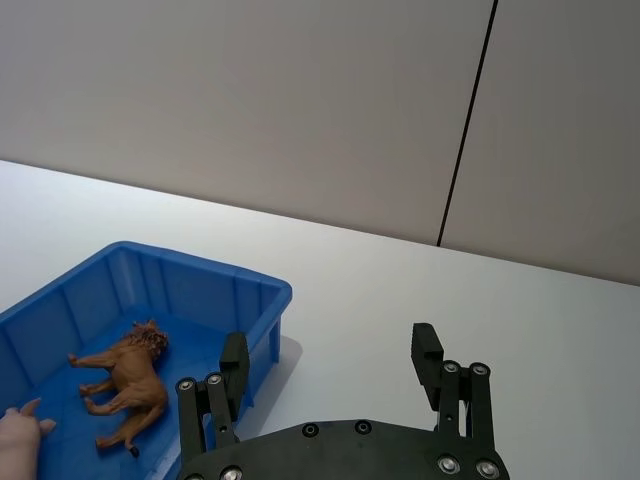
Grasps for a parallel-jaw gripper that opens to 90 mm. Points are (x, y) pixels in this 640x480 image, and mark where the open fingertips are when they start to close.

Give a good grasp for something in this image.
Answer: [[72, 423], [173, 372]]

